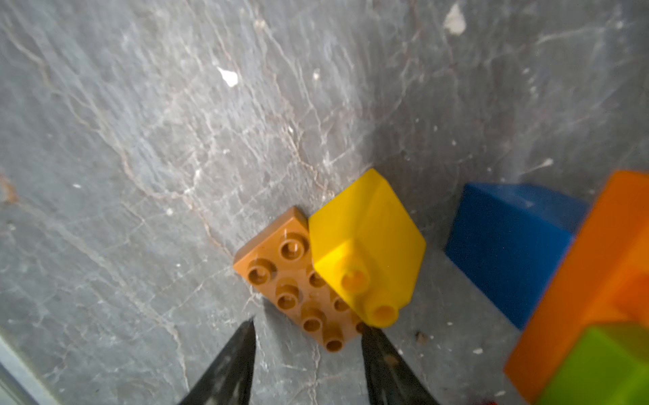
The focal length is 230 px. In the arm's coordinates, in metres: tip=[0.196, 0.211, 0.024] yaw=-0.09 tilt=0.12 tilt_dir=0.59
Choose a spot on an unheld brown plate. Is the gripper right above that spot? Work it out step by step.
Unheld brown plate: at (291, 277)
Going straight down, the gripper lands at: (313, 332)
Error right in the picture ~ -0.008 m
Error up in the picture ~ 0.028 m
Picture right, in the arm's axes = (cos(yaw), sin(yaw)) = (cos(-0.09), sin(-0.09)) = (0.996, -0.090)
Picture up, in the arm's axes = (-sin(yaw), cos(yaw)) = (0.090, 0.996)
Move = error right * picture right + error up * picture up = -0.008 * (0.996, -0.090) + 0.028 * (0.090, 0.996) = (-0.005, 0.029) m
Goal = tip + move = (0.196, 0.211) + (-0.005, 0.029) = (0.191, 0.240) m
Distance to move = sqrt((-0.005)**2 + 0.029**2) = 0.029 m
Lined up (within 0.02 m)? 0.029 >= 0.02, so no
